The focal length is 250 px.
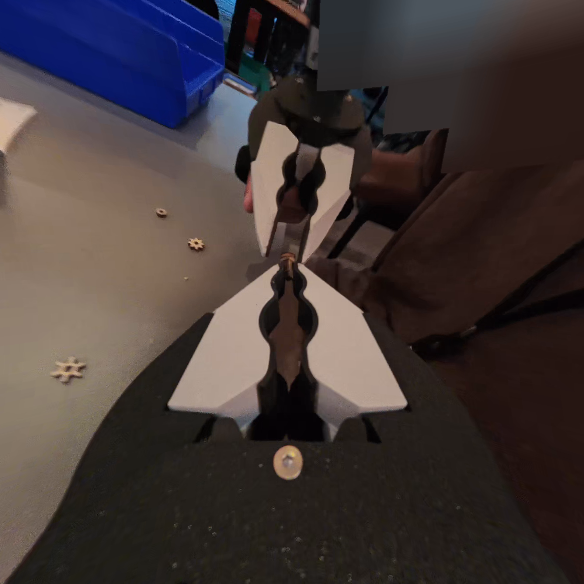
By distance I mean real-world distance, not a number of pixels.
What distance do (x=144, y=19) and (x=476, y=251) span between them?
60.7 centimetres

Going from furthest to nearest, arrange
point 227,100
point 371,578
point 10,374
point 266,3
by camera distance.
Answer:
1. point 266,3
2. point 227,100
3. point 10,374
4. point 371,578

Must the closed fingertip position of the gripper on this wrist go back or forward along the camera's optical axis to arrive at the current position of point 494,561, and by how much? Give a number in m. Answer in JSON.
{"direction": "back", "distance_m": 0.114}

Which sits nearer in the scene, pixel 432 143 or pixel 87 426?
pixel 87 426

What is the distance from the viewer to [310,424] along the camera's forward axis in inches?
7.56

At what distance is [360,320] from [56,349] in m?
0.194

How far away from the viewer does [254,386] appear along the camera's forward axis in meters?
0.068

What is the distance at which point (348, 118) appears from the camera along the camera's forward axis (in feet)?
0.622

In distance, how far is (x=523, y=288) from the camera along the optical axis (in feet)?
0.594

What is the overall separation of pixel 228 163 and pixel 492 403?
1.332 ft

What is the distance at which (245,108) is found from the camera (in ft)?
1.653

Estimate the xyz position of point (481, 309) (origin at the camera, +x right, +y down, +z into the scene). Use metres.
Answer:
(0.160, 0.015, 0.208)

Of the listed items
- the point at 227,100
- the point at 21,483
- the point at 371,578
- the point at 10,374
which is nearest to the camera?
the point at 371,578

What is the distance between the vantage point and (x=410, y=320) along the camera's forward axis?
268 millimetres

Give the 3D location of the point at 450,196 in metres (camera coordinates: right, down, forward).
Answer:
(0.159, -0.095, 0.245)

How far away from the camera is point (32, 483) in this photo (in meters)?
0.126

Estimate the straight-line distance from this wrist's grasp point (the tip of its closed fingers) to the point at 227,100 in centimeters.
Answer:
52.1

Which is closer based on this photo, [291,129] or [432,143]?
[291,129]

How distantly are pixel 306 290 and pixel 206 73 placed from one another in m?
0.465

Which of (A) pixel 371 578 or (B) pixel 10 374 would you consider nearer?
(A) pixel 371 578

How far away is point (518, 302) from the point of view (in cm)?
18.4

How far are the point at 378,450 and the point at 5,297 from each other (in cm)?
24.1

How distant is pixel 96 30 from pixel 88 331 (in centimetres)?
34.5

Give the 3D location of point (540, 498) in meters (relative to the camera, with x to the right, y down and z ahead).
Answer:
(0.133, 0.110, 0.131)

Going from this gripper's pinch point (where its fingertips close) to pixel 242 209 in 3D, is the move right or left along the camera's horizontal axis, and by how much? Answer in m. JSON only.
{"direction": "left", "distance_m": 0.065}

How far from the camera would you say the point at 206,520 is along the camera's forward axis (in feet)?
0.139

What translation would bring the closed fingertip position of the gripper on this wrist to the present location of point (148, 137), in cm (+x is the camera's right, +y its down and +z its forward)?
(-19.0, -19.1, 17.2)
